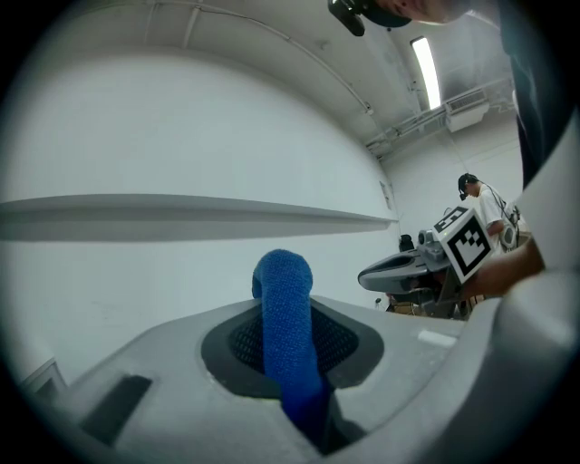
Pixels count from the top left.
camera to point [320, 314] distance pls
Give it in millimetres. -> Around 76 millimetres.
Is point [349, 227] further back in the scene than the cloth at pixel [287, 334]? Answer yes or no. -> Yes.
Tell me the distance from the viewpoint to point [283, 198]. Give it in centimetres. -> Around 78.0 centimetres.
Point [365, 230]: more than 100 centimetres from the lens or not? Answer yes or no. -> Yes.
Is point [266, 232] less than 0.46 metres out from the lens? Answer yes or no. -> No.
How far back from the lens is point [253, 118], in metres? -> Depth: 0.801 metres.
